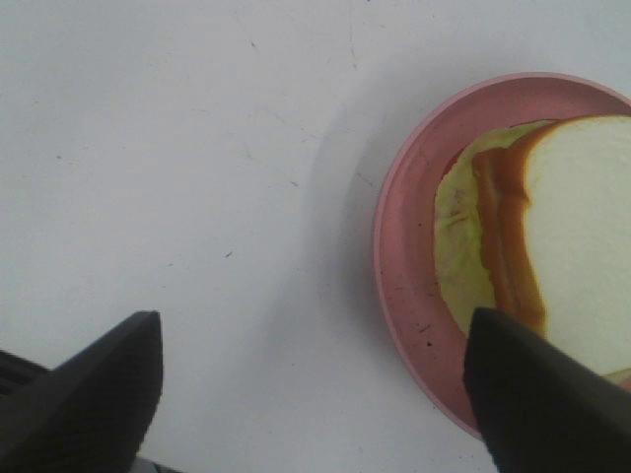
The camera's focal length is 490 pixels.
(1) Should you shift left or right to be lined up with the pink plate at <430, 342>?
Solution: right
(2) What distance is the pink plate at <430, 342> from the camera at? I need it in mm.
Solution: roughly 281 mm
